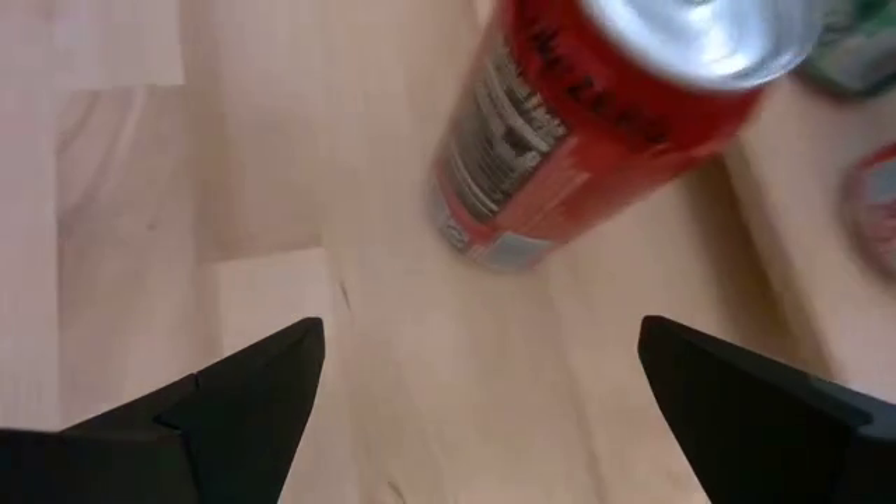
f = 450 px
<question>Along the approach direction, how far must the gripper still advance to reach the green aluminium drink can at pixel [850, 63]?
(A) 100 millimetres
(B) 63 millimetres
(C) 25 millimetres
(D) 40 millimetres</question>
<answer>(A) 100 millimetres</answer>
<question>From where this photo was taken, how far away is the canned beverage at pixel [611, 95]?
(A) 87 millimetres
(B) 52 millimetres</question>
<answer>(A) 87 millimetres</answer>
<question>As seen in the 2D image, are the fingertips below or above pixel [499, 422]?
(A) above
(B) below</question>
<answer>(A) above</answer>
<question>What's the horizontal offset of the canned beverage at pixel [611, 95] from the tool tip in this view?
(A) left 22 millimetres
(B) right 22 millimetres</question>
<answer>(B) right 22 millimetres</answer>
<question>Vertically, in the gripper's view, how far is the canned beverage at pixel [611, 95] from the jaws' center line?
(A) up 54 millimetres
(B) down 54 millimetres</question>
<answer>(A) up 54 millimetres</answer>
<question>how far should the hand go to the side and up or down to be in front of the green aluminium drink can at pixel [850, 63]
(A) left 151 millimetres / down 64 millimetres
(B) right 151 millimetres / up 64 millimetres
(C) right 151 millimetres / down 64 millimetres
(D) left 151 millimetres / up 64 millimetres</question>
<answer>(B) right 151 millimetres / up 64 millimetres</answer>
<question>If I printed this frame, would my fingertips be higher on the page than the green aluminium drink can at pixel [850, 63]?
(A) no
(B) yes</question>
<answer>(A) no</answer>
